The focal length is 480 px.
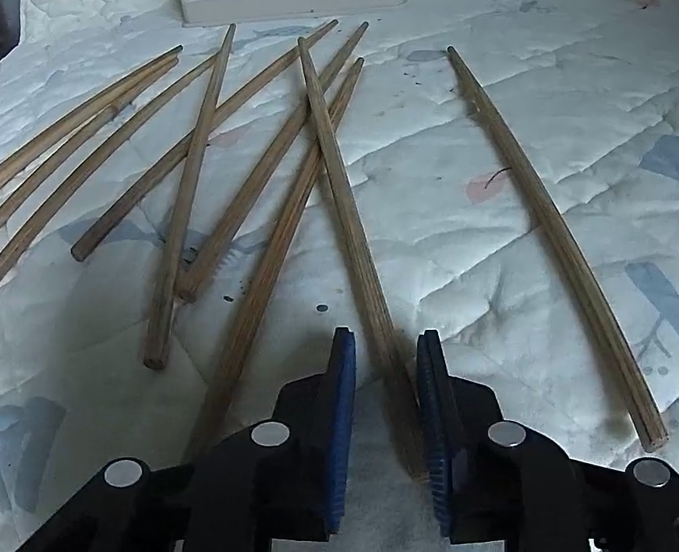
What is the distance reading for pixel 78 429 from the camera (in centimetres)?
12.6

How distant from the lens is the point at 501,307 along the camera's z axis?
0.453ft

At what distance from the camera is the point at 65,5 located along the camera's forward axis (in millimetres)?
435

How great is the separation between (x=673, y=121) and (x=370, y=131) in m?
0.156

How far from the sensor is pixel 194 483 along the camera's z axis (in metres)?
0.069

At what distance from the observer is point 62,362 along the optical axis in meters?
0.144

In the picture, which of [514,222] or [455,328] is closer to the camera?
[455,328]

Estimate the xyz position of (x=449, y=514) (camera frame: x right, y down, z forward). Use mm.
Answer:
(17, 40, 72)

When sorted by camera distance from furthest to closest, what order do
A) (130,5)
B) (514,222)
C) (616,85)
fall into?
1. (130,5)
2. (616,85)
3. (514,222)

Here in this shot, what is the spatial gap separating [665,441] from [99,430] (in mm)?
154

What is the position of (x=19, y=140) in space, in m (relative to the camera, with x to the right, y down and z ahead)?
(-0.217, -0.083, 0.261)

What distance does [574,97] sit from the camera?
0.213m

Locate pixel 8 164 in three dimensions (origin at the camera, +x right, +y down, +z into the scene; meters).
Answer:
(-0.201, -0.059, 0.233)

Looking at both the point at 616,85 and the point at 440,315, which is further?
the point at 616,85

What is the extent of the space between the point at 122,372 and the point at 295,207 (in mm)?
85

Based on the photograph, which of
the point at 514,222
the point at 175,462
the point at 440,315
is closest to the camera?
the point at 175,462

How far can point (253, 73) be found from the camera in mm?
269

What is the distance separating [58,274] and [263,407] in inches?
4.31

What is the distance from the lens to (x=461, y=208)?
16.8 cm

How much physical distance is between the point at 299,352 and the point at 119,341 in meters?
0.063

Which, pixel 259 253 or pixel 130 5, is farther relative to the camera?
pixel 130 5

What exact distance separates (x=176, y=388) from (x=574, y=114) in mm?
208

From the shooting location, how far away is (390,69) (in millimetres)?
251
